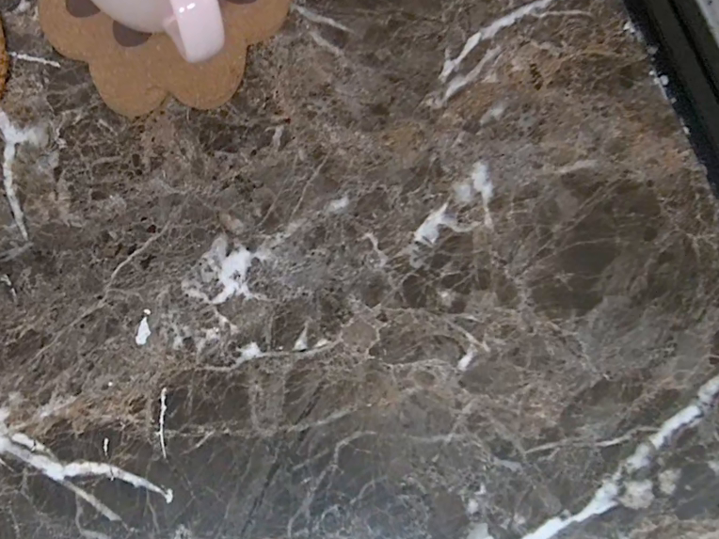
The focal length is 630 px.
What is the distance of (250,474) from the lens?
0.270 metres

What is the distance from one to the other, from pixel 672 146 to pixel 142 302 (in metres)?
0.242

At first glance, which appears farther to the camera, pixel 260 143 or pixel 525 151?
pixel 525 151

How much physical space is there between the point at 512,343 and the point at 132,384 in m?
0.166

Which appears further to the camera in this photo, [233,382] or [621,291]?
[621,291]

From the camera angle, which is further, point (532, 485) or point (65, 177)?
point (532, 485)

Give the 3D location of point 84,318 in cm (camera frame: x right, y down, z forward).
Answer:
(-12.2, 2.1, 26.3)

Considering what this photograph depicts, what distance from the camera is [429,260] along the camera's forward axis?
29.7 centimetres

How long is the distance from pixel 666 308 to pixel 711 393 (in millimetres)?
37

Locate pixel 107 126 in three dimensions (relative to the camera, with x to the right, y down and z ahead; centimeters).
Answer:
(-11.6, -6.2, 27.6)

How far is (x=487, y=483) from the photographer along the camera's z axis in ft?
0.950

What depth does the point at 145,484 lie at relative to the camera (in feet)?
0.854

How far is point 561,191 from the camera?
1.025ft

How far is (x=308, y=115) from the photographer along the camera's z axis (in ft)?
0.966

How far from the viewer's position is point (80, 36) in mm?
271

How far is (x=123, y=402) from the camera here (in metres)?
0.263

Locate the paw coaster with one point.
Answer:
(174, 78)

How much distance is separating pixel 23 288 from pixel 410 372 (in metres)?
0.176
